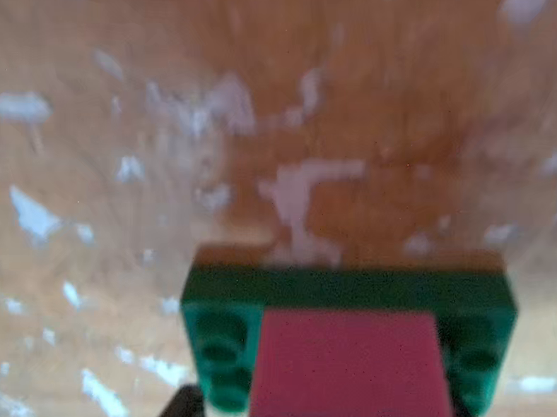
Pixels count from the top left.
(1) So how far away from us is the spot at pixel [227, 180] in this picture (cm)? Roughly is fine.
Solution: It's about 9 centimeters away.
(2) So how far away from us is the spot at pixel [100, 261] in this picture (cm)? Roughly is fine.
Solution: It's about 10 centimeters away.
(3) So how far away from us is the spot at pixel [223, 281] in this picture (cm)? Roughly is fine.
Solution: It's about 10 centimeters away.
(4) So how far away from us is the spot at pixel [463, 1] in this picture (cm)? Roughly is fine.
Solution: It's about 6 centimeters away.
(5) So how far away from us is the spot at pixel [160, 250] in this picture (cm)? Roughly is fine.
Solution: It's about 10 centimeters away.
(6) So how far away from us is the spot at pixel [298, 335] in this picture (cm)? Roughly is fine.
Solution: It's about 8 centimeters away.
